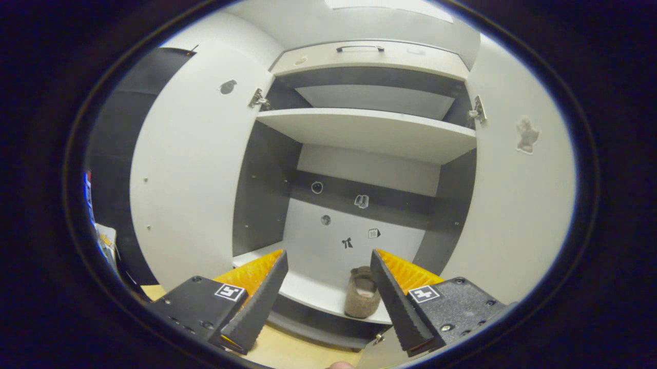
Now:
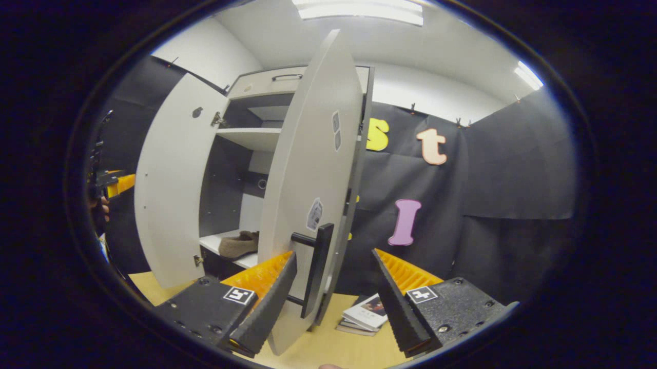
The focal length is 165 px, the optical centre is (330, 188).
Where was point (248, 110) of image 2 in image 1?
[296, 92]
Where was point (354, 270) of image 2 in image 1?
hidden
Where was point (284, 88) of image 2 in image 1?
[355, 60]
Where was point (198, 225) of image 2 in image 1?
[232, 239]
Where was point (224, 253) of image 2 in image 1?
hidden
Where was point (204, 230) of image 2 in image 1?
[239, 246]
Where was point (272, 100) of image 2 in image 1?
[332, 77]
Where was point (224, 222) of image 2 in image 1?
[265, 235]
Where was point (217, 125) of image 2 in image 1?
[258, 106]
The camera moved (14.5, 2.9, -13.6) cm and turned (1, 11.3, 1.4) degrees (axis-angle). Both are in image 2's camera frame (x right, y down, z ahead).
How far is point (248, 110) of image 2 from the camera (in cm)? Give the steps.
In image 1: (296, 92)
Lens distortion: too large to triangulate
Estimated depth ≈ 56.1 cm
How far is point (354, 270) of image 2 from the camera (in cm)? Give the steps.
In image 1: hidden, so can't triangulate
Estimated depth ≈ 79.2 cm
